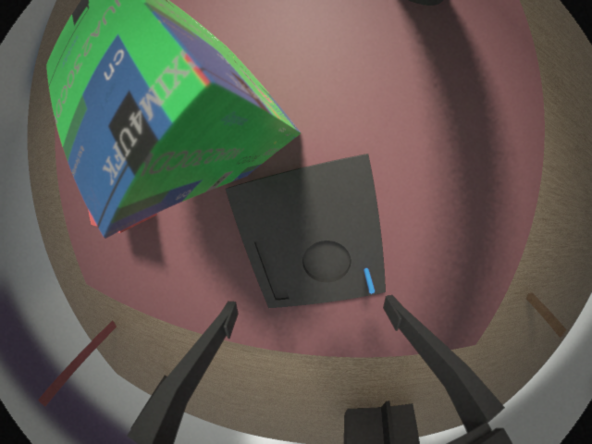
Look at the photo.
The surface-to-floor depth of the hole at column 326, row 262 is 7mm.
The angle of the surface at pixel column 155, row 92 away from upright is 90°.
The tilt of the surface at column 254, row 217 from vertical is 90°.
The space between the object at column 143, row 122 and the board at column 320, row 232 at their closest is 6mm.
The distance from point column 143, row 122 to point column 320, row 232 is 191mm.
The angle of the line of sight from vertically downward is 21°.
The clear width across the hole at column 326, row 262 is 53mm.
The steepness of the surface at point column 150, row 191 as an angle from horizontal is 90°.
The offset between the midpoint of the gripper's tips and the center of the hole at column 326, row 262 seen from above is 17mm.
